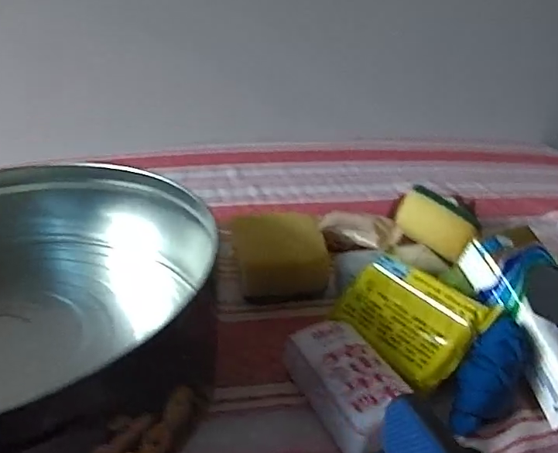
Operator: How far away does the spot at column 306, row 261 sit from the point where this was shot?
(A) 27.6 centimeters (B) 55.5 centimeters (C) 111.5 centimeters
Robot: (A) 27.6 centimeters
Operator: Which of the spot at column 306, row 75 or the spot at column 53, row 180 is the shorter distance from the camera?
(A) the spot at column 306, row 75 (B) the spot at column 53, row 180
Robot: (B) the spot at column 53, row 180
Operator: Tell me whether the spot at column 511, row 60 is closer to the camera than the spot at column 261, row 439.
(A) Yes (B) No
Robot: (B) No
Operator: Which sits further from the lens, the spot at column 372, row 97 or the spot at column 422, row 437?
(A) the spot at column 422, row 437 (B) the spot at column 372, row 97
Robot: (B) the spot at column 372, row 97
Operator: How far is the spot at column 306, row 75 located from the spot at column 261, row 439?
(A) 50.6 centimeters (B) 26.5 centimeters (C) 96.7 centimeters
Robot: (A) 50.6 centimeters
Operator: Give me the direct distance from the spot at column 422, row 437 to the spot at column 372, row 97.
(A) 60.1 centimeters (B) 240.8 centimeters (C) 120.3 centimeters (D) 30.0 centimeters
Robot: (A) 60.1 centimeters
